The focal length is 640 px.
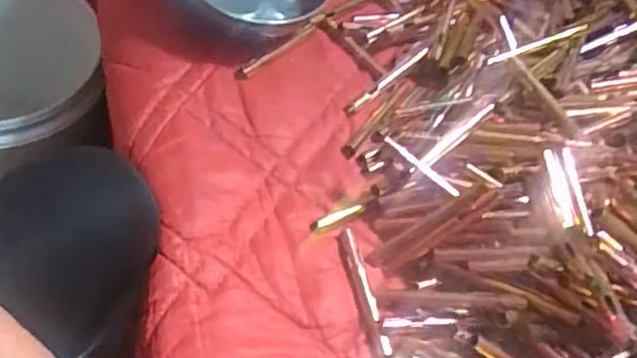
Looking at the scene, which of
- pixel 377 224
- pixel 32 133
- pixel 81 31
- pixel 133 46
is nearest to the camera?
pixel 377 224

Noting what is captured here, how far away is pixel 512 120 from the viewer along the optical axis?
49.0cm

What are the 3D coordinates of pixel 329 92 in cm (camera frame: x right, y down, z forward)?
(0.7, -7.0, 52.9)

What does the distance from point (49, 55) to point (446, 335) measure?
28.33 inches

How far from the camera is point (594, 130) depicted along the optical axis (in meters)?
0.514

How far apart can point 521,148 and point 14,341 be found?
1.151 feet

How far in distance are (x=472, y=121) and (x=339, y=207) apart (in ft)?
0.367

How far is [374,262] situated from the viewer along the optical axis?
0.454 meters

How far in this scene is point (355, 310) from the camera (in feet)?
1.394

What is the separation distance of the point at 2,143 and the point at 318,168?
0.378m

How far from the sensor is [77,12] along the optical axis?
83.8 cm

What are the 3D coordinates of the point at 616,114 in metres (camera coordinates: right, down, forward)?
(0.218, -0.048, 0.523)

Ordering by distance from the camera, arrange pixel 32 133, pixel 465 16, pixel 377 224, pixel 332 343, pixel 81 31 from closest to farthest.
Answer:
pixel 332 343 → pixel 377 224 → pixel 465 16 → pixel 32 133 → pixel 81 31

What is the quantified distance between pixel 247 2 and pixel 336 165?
188 mm

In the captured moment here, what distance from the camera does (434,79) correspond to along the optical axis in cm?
53.9

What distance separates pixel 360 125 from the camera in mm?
510

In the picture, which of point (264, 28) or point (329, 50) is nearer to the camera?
point (264, 28)

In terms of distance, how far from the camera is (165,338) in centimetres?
38.2

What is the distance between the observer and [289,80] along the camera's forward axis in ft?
1.718

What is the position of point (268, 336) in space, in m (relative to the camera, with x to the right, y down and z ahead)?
(-0.032, 0.097, 0.395)

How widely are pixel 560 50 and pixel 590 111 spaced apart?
0.181ft

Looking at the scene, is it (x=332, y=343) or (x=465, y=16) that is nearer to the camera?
(x=332, y=343)

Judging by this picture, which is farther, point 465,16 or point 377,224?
point 465,16
